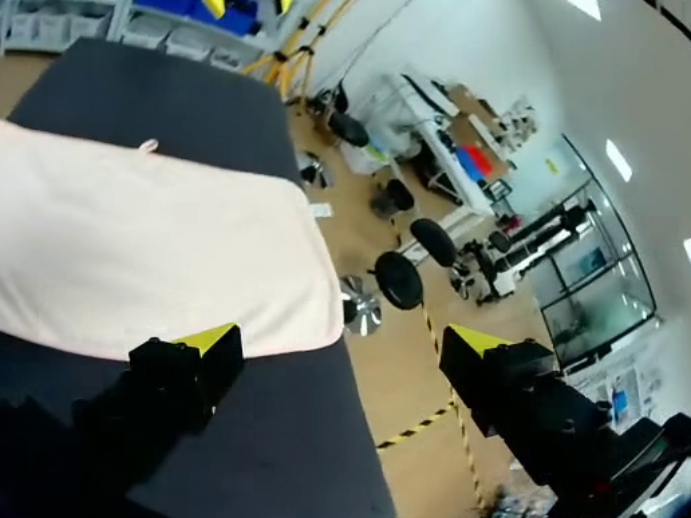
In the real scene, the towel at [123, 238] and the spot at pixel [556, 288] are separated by 5.58 metres, point to point.
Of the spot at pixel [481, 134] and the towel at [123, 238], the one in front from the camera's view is the towel at [123, 238].
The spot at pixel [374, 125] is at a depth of 2.80 metres.
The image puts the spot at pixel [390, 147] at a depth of 2.77 metres.
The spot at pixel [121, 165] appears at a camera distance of 0.33 metres.
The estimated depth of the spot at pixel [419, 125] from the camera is 1.94 metres.
